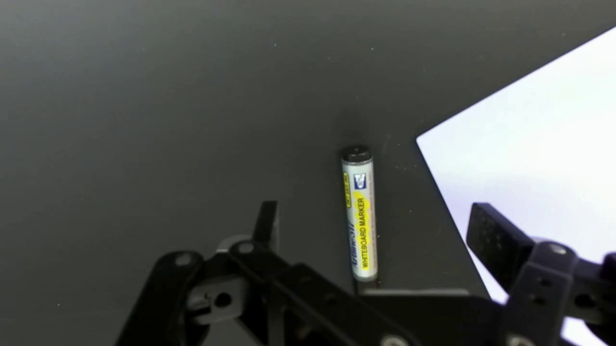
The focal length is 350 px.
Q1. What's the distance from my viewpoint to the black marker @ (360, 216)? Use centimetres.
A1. Approximately 22.3 cm.

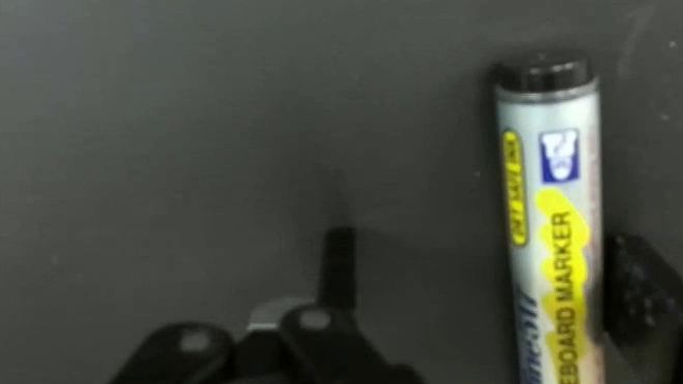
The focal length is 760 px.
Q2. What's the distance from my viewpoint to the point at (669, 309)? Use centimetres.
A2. Approximately 13.6 cm.

